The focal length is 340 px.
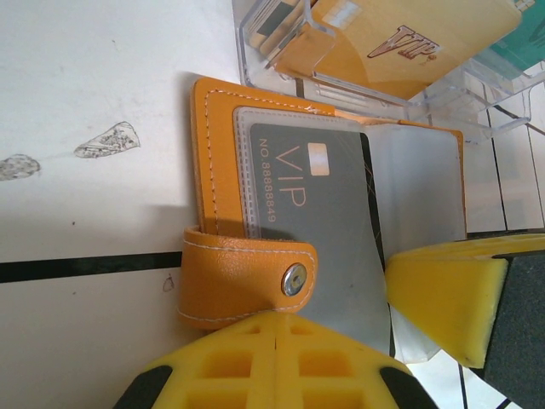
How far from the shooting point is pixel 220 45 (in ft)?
0.346

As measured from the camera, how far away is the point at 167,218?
3.43 inches

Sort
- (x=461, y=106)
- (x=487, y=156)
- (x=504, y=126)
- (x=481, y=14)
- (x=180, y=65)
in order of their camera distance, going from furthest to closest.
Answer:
(x=504, y=126)
(x=487, y=156)
(x=461, y=106)
(x=481, y=14)
(x=180, y=65)

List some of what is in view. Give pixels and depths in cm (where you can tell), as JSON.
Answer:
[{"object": "white tiled table", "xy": [85, 85], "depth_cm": 7.9}, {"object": "gold vip card", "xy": [400, 47], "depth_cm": 12.2}, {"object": "card holder", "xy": [217, 162], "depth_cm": 9.2}, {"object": "clear plastic tray", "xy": [264, 38]}, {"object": "grey vip card", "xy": [332, 239], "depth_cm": 11.1}, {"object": "snap strap", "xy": [243, 285], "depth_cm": 8.2}]

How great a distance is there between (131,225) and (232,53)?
0.063 meters

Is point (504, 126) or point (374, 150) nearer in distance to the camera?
point (374, 150)

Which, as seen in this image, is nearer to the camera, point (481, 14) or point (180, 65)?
point (180, 65)

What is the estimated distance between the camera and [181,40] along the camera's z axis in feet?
0.318

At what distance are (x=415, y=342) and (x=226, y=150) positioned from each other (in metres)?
0.104

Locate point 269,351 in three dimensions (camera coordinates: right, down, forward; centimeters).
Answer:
(0.0, 3.0, 6.9)

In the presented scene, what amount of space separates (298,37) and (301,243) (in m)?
0.057

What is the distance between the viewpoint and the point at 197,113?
0.091 m

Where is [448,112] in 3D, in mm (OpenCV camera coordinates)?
(107, -56, 202)

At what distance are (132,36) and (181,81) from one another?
0.016 m

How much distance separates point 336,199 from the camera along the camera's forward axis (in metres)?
0.115

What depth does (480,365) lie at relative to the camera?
95mm

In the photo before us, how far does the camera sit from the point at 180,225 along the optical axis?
0.089 meters

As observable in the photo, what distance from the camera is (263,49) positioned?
0.110m
